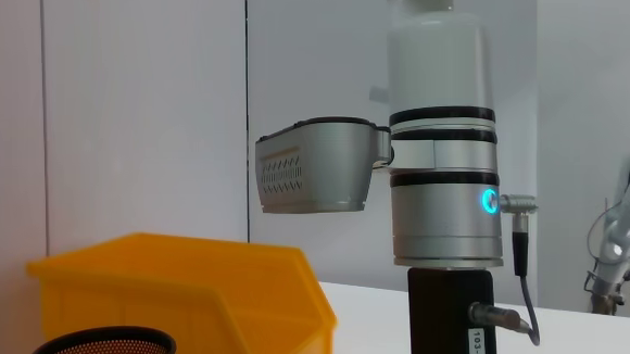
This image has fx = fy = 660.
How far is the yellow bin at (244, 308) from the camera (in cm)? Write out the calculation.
Real span ≈ 23.8 cm
Edges: (41, 302), (333, 328)
Span in the image = √((333 − 41)² + (328 − 302)²) = 293 px
Distance = focal length × real span / span in the image = 660 × 23.8 / 293 = 53.6 cm
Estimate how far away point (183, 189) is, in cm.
82.2
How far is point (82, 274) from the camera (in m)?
0.510
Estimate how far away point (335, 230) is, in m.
0.945
